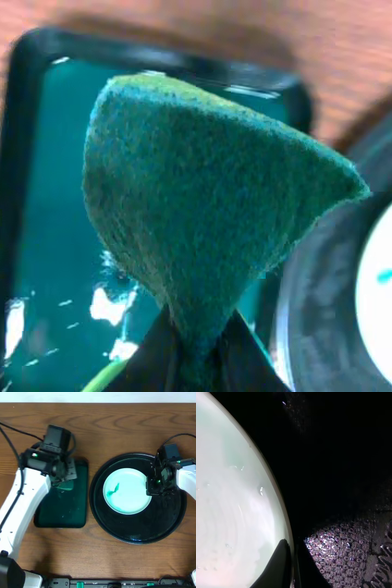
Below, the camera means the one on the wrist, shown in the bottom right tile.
how much distance between gripper fingers and the tray located at column 377, row 500
In millimeters, please. No need to be exact. about 53 mm
